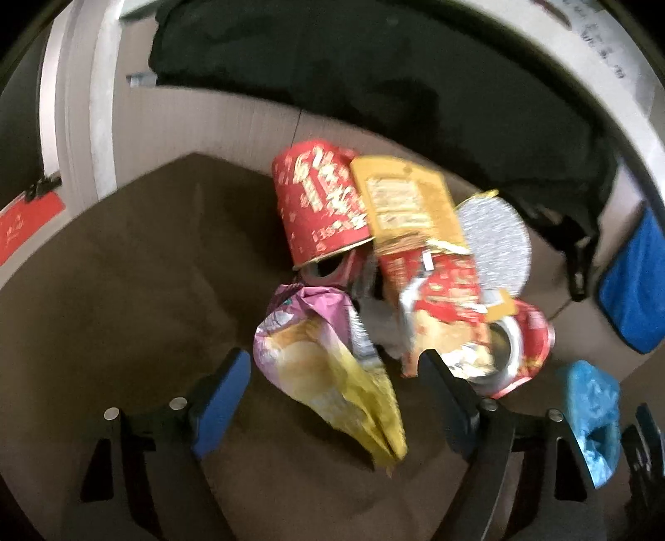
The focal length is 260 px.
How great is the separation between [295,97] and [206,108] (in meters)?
0.157

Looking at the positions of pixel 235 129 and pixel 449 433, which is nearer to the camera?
pixel 449 433

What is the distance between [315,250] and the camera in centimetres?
16.3

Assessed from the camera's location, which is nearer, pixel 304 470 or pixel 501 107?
pixel 304 470

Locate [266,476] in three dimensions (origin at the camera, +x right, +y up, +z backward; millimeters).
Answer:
(-35, -101, -102)

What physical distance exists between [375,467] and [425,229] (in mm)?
159

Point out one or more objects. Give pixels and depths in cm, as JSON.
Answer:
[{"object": "upturned red cup", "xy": [319, 204], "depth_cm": 16.1}, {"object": "red snack bag", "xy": [444, 320], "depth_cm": 13.6}]

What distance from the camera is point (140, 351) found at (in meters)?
0.121

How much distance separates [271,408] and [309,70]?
0.299 meters

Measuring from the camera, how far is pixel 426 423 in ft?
0.482

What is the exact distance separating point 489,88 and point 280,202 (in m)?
0.226

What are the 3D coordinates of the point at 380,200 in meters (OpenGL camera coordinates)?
(0.032, 0.057, -0.172)

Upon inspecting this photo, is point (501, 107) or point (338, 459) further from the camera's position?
point (501, 107)

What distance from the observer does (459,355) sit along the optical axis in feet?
0.432

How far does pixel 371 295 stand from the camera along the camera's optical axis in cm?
17.0

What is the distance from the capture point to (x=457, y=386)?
0.261ft

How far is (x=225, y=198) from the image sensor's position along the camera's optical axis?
24.7cm

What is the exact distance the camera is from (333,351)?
4.73 inches
